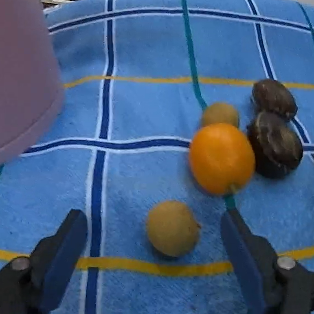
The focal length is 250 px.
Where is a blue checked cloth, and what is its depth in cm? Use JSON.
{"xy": [144, 50], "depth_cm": 22.5}
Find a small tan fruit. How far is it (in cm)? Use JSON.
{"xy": [172, 228], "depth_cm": 11.0}
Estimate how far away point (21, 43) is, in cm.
13.3
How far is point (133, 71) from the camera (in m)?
0.22
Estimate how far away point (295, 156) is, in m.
0.14
